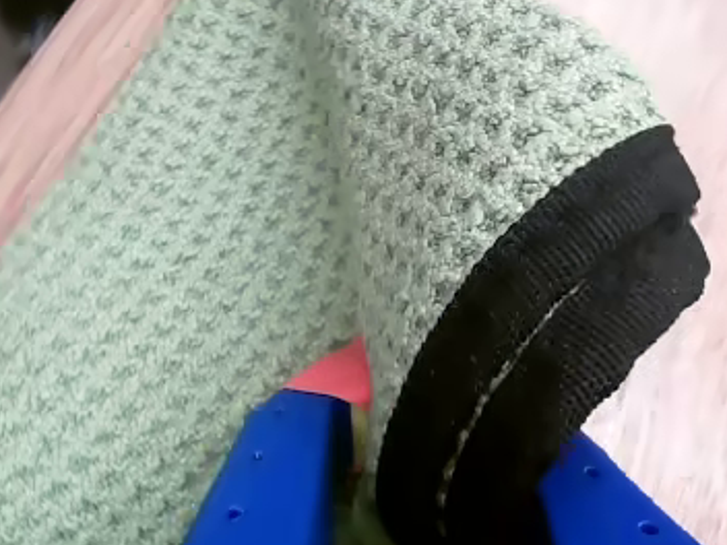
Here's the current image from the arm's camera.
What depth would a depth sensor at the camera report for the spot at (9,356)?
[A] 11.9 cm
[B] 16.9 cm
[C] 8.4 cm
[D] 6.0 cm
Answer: [B] 16.9 cm
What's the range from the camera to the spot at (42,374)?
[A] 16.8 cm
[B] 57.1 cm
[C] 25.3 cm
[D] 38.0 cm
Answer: [A] 16.8 cm
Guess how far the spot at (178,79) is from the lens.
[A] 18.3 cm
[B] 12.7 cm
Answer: [A] 18.3 cm
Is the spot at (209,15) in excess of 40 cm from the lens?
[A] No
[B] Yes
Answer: [A] No
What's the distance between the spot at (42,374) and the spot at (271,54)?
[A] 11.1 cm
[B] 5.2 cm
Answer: [B] 5.2 cm
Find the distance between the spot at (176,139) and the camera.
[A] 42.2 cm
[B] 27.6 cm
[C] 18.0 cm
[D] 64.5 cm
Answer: [C] 18.0 cm
